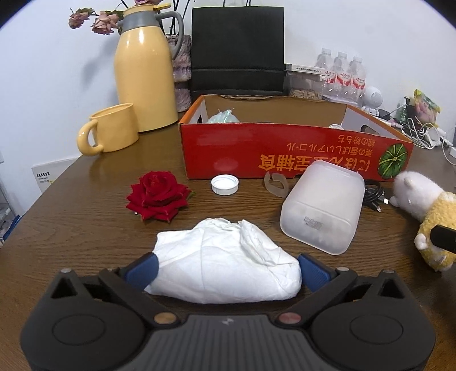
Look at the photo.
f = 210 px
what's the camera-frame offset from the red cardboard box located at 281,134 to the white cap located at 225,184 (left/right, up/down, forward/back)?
left 0.060 meters, down 0.054 meters, forward 0.014 meters

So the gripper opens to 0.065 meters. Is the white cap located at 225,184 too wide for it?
no

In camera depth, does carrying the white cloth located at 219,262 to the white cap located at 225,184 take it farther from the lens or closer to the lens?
farther

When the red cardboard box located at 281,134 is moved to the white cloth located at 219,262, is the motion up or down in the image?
down

